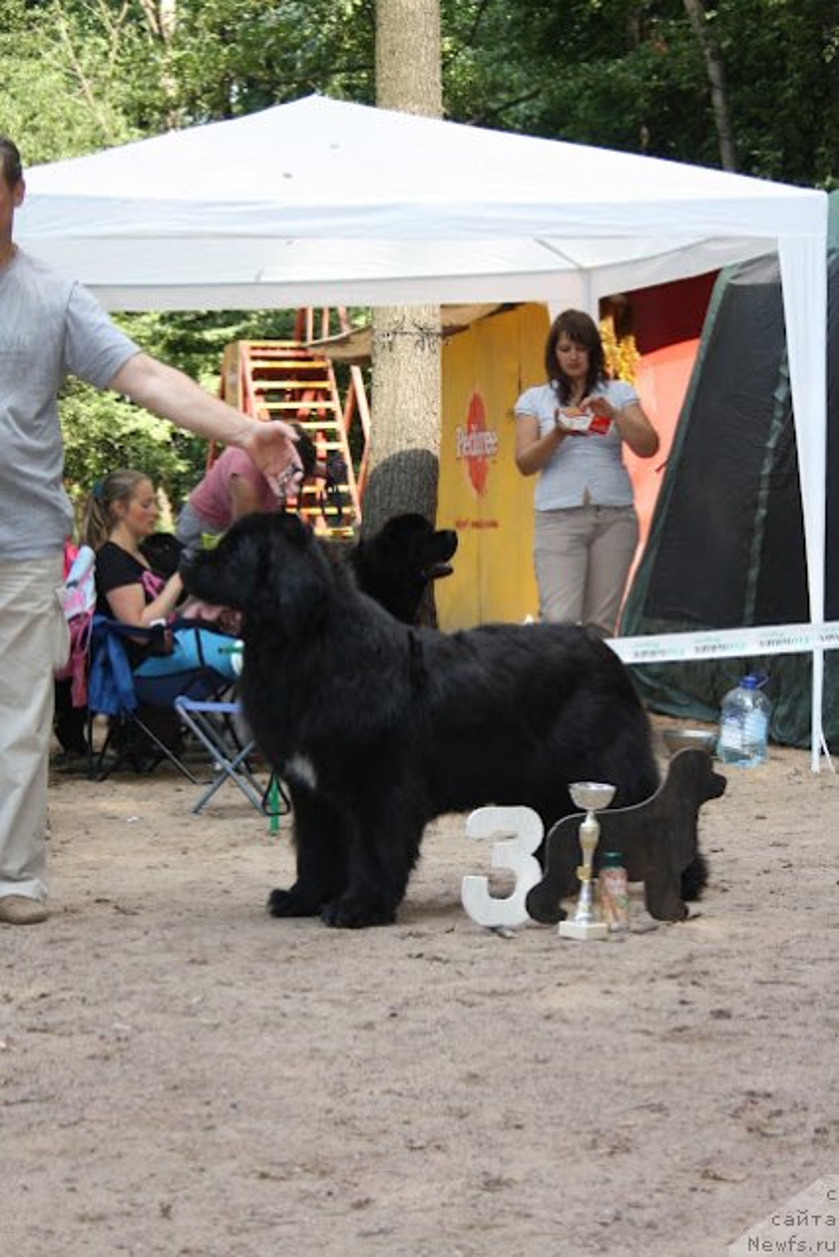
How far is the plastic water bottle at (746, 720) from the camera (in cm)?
844.5
